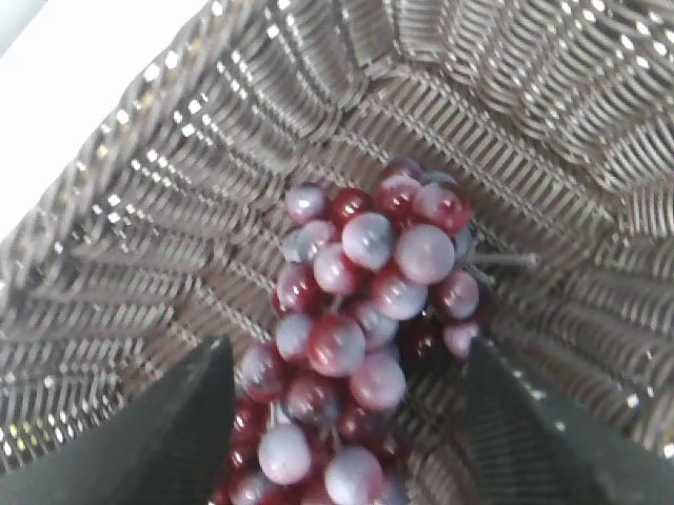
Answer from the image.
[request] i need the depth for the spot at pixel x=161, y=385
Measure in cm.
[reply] 9.2 cm
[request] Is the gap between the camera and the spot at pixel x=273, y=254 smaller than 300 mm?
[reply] Yes
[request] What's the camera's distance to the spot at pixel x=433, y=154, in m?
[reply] 0.237 m
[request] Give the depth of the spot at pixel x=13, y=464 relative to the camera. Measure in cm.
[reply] 20.1 cm
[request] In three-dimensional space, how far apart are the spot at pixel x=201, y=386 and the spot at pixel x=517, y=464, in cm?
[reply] 5.8 cm
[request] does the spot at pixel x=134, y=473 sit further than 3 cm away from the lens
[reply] Yes
